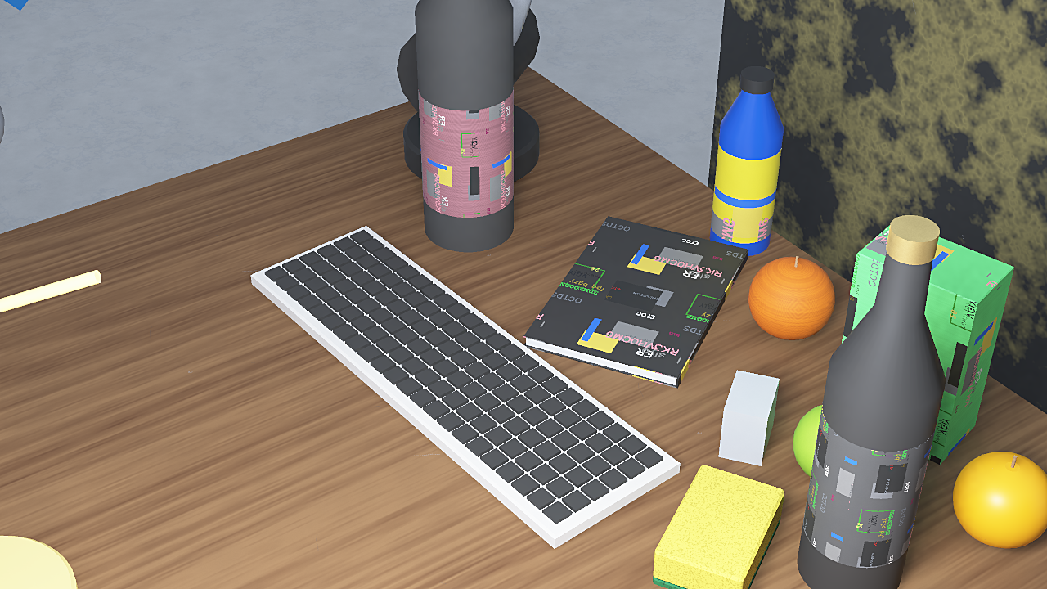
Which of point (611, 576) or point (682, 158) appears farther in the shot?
point (682, 158)

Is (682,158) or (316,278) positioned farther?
(682,158)

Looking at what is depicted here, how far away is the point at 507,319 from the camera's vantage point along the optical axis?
131.9 cm

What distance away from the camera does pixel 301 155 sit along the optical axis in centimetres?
154.9

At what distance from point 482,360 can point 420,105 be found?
0.256 meters

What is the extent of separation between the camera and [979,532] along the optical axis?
1.071 metres

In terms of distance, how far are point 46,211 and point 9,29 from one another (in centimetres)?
88.7

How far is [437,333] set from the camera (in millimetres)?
1275

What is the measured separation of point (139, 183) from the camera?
10.081 feet

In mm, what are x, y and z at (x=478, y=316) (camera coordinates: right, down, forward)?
(-40, 19, 1300)

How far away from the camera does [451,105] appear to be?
1311 mm

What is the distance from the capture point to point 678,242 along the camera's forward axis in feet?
4.589

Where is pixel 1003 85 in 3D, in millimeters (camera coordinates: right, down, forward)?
(509, -222, 1550)

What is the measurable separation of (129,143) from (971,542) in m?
2.480

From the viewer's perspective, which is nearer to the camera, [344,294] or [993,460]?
[993,460]

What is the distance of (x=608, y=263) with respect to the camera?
1370mm

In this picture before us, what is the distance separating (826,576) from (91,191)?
2.336 metres

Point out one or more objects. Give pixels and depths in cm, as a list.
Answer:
- bottle (876, 428): 94.9 cm
- book (638, 301): 132.3 cm
